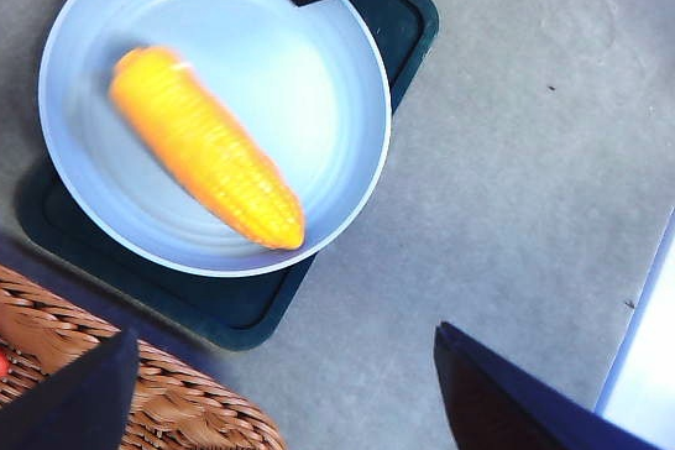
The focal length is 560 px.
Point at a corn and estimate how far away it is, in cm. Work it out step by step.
Pixel: (208, 161)
Endpoints: (123, 58), (296, 248)
Span in the image = √((296 - 123)² + (248 - 58)²) = 257 px
Physical span ≈ 14.4 cm
Distance from the camera = focal length × physical span / span in the image = 560 × 14.4 / 257 = 31.4 cm
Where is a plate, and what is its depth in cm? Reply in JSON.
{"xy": [317, 57], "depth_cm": 36.5}
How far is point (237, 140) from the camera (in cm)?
31.6
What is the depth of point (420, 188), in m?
0.376
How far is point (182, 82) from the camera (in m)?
0.314
